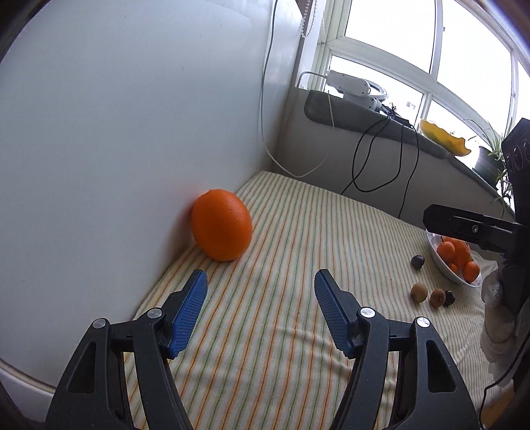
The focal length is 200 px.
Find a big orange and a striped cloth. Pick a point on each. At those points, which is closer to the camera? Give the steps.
Big orange: at (221, 221), depth ≈ 18.8 cm
Striped cloth: at (260, 363), depth ≈ 13.0 cm
Comparison: 13.0 < 18.8
Answer: striped cloth
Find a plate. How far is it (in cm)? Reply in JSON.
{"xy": [435, 239], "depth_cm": 30.3}
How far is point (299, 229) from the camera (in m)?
0.280
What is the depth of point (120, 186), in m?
0.104
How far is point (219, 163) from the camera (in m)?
0.236
